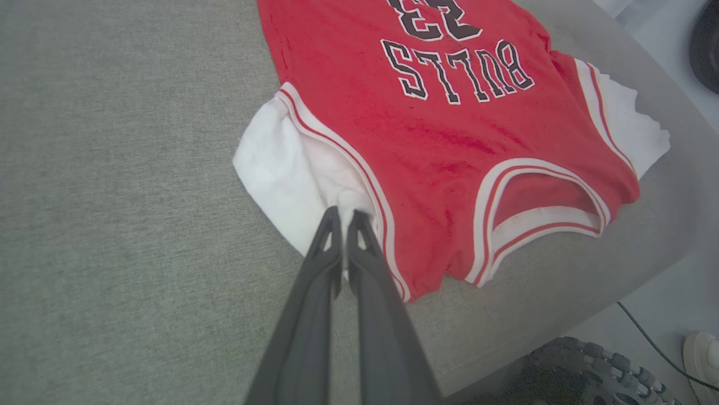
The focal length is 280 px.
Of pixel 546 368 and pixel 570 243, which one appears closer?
pixel 570 243

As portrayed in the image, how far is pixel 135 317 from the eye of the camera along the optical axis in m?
0.137

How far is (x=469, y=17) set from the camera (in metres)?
0.313

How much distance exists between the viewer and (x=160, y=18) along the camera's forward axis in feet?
0.697

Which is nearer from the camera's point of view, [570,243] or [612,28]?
[570,243]

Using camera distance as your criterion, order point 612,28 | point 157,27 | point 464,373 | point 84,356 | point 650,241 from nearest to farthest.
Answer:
point 84,356 < point 464,373 < point 157,27 < point 650,241 < point 612,28

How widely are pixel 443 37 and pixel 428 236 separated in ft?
0.714

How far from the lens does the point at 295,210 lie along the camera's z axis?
16.5 cm

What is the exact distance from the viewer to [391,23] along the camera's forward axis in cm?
27.1

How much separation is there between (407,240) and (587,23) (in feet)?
1.668

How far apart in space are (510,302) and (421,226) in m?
0.087

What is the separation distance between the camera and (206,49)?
0.681 feet

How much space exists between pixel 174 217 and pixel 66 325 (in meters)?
0.072

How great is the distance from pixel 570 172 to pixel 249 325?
0.906ft

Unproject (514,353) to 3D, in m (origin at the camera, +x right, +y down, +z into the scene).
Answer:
(0.109, 0.110, 0.187)

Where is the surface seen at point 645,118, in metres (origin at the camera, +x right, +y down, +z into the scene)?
(0.329, -0.088, 0.298)

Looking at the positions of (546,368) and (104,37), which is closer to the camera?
(104,37)

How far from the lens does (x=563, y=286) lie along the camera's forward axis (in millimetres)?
209

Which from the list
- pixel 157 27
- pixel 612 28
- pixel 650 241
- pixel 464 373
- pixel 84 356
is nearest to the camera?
pixel 84 356

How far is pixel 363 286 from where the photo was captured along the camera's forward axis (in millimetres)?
72

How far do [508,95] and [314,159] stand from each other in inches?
7.96

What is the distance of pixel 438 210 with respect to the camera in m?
0.190

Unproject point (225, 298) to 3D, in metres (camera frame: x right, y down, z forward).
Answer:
(-0.073, 0.057, 0.151)
